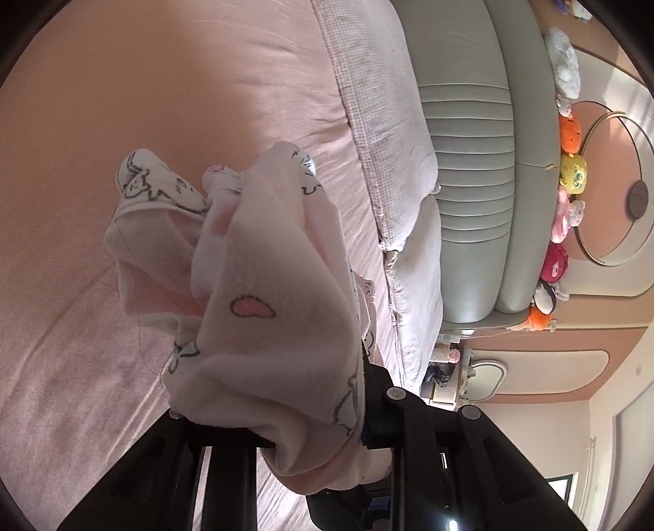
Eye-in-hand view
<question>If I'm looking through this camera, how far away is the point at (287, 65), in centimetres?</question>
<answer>15.3 cm</answer>
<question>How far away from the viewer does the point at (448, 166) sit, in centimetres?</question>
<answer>61.7 cm</answer>
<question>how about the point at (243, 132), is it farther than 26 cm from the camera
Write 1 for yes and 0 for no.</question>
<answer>0</answer>
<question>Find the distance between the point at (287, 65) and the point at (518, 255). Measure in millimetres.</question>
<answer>1028 mm</answer>
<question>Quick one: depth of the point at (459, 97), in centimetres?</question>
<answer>46.5 cm</answer>
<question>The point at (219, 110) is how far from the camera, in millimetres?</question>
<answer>108 mm</answer>
